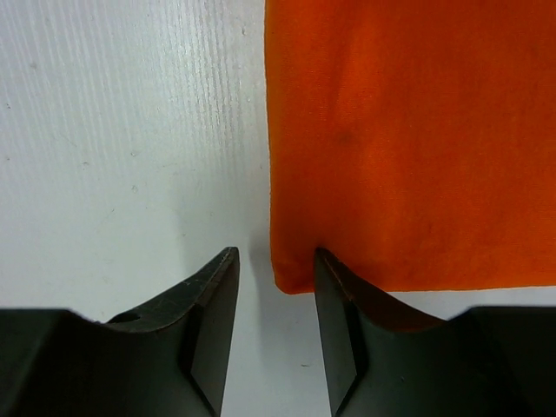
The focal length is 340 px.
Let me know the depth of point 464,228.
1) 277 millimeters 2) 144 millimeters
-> 2
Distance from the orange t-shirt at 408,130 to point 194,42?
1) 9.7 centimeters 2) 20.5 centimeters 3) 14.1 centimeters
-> 1
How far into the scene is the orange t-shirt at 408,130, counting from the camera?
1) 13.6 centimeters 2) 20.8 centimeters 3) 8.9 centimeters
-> 1
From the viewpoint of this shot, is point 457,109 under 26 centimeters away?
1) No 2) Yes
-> 2
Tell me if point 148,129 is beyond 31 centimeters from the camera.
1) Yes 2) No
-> 2
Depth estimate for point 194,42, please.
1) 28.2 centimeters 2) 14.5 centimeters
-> 2
